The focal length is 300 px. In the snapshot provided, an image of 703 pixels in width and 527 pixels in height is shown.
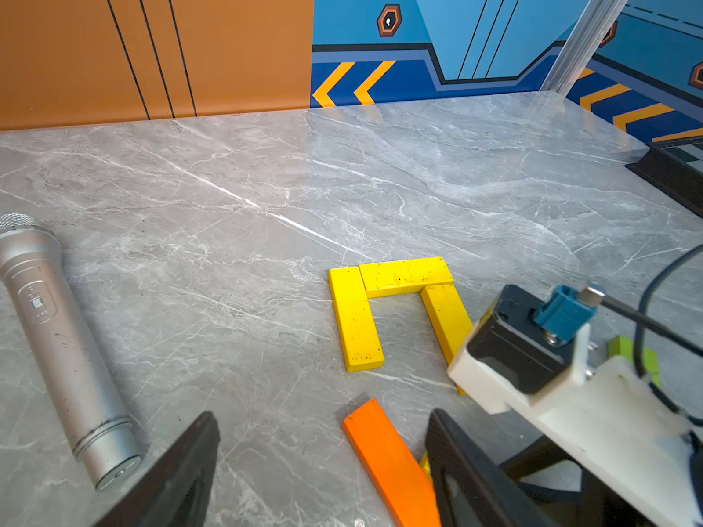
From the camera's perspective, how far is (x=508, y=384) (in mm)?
137

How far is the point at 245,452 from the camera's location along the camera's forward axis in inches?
7.81

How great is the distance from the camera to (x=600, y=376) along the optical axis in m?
0.134

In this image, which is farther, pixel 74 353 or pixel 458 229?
pixel 458 229

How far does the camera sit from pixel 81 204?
0.991 feet

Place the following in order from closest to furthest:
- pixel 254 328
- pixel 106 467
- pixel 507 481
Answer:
pixel 507 481
pixel 106 467
pixel 254 328

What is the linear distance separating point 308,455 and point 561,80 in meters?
0.904

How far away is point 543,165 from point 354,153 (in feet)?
0.996

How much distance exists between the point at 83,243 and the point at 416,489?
0.355 meters

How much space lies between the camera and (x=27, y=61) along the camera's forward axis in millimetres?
347

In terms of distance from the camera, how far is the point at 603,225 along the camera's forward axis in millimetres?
419

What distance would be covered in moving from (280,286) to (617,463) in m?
0.238

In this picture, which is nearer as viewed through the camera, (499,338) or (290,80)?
(499,338)

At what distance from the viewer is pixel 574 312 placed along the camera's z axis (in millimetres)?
125

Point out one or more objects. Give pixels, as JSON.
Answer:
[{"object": "lime green block", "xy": [626, 351]}]

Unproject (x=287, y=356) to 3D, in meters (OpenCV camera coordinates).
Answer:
(-0.054, 0.072, 0.242)

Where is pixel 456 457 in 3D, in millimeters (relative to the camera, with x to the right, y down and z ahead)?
(27, 48, 83)

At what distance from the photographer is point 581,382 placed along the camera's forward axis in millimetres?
121
